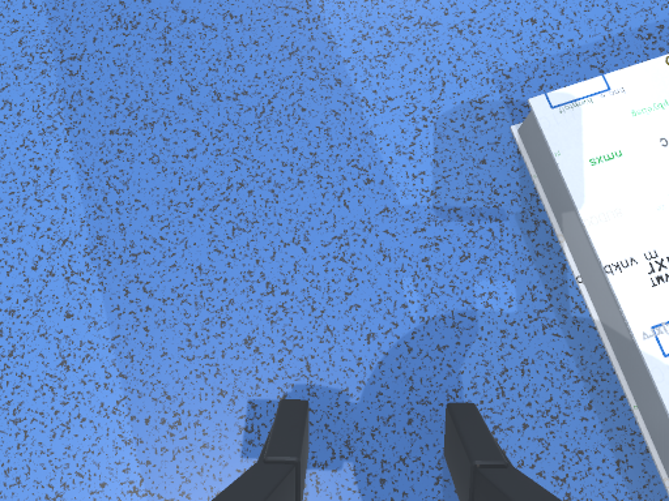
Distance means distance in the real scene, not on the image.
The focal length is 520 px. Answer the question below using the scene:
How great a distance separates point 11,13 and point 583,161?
0.199m

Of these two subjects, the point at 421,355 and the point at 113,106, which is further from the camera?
the point at 113,106

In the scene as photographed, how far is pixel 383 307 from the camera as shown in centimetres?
15.7

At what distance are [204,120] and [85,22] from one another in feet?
0.193

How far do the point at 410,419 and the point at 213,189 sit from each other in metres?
0.094

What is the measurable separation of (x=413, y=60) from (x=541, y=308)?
9.1cm

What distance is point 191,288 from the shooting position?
0.160 metres

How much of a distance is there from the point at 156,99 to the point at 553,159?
0.422 ft

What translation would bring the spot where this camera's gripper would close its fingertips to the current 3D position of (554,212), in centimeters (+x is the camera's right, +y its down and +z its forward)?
(5.6, -6.1, 1.4)

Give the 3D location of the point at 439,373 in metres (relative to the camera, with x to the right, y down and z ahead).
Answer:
(0.031, 0.036, 0.152)

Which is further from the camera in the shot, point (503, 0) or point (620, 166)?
point (503, 0)

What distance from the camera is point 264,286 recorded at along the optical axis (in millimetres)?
160

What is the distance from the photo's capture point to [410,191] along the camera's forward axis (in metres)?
0.164

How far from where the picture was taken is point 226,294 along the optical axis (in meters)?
0.160

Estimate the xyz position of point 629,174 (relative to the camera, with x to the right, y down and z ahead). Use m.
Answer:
(0.081, -0.021, 0.142)

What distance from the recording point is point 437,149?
6.55 inches

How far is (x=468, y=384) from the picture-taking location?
15.1 cm

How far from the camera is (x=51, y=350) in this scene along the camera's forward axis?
158 millimetres

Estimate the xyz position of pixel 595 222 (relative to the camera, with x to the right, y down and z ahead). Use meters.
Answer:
(0.071, -0.008, 0.140)

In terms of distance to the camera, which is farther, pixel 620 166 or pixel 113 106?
pixel 113 106

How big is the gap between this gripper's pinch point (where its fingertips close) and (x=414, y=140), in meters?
0.090

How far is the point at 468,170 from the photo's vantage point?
16.4 centimetres

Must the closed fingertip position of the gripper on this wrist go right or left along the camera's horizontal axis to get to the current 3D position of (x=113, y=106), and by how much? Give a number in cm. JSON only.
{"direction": "left", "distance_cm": 8.7}

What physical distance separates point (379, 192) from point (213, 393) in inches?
3.15
